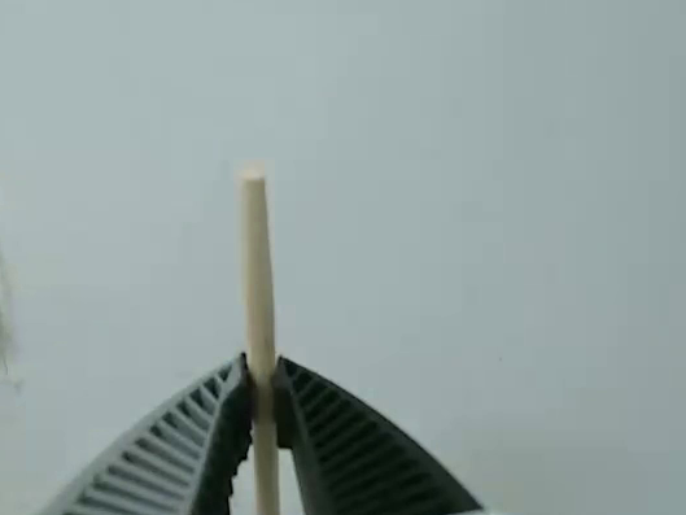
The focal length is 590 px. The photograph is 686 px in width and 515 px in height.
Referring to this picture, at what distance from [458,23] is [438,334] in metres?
0.179

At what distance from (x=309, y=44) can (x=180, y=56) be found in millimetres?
69

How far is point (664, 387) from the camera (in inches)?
15.24

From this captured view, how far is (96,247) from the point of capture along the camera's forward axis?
350 mm

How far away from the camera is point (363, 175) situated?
340 mm

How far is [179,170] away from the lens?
0.336 metres

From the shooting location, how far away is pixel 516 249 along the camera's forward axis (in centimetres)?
35.6

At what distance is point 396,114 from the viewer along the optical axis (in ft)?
1.080

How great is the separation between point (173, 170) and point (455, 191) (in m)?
0.164

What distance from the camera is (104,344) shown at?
1.213 ft

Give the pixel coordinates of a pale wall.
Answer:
(485, 148)

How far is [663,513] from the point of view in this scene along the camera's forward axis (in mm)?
418

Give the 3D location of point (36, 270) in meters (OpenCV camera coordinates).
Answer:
(-0.189, 0.008, 0.354)

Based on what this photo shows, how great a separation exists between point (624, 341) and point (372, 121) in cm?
20.7

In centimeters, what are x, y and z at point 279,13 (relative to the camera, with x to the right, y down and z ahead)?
(-3.3, -12.6, 30.5)
